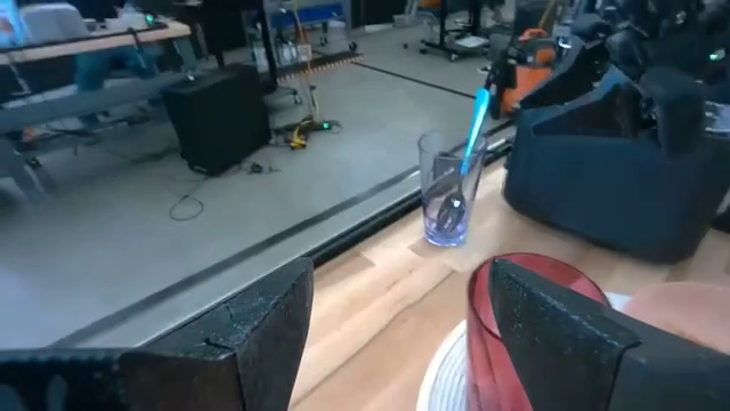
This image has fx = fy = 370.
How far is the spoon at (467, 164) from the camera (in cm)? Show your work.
Physical size ≈ 18.5 cm
Edge pixels: (445, 233), (490, 96)
Size in the image = √((490 − 445)² + (233 − 96)²) = 144 px
Depth = focal length × physical size / size in the image = 370 × 18.5 / 144 = 47.5 cm
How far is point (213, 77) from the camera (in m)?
2.23
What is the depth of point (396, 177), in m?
2.29
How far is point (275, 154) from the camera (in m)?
2.61
